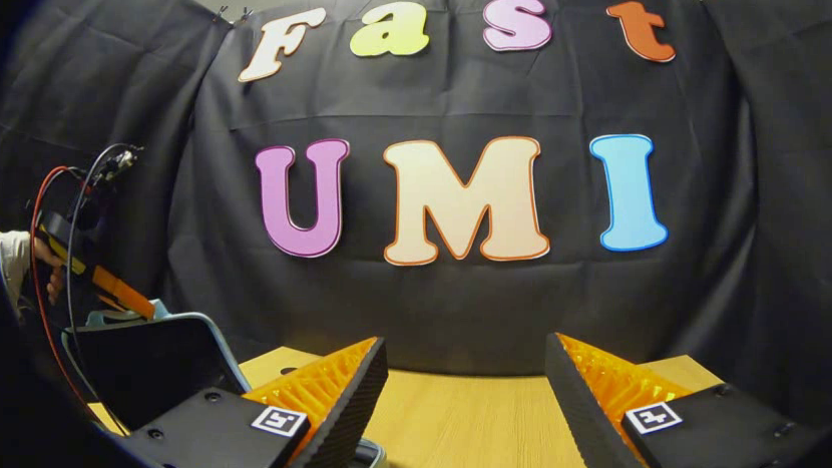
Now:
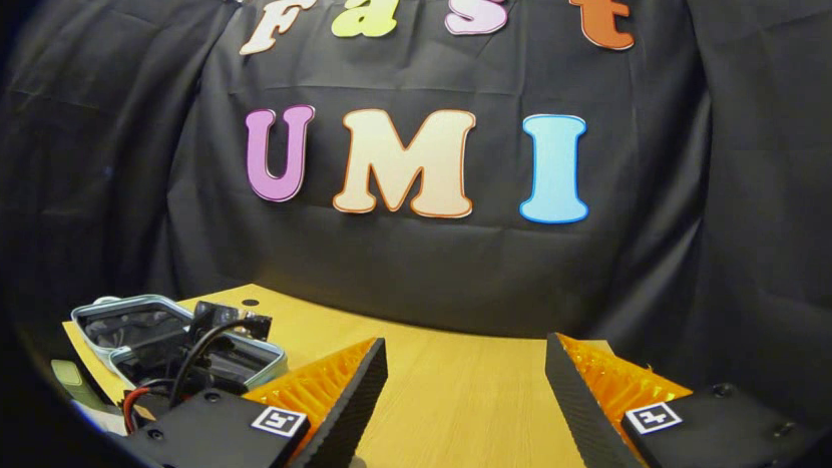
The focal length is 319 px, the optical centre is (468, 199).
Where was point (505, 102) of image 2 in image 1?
[567, 124]
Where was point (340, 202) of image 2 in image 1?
[393, 254]
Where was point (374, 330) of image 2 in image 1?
[456, 393]
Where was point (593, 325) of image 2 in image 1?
[667, 349]
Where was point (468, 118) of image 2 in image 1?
[531, 145]
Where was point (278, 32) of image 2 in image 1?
[283, 54]
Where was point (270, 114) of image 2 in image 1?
[287, 152]
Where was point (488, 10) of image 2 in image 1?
[529, 23]
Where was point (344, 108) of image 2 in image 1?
[382, 141]
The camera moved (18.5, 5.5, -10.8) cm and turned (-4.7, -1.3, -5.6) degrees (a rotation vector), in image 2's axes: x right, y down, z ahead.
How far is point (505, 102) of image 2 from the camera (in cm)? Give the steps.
Same point in image 1: (567, 124)
Lens distortion: too large to triangulate
Depth by eye ≈ 83.1 cm
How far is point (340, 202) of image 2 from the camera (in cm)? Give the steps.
Same point in image 1: (393, 254)
Lens distortion: too large to triangulate
Depth by eye ≈ 83.8 cm
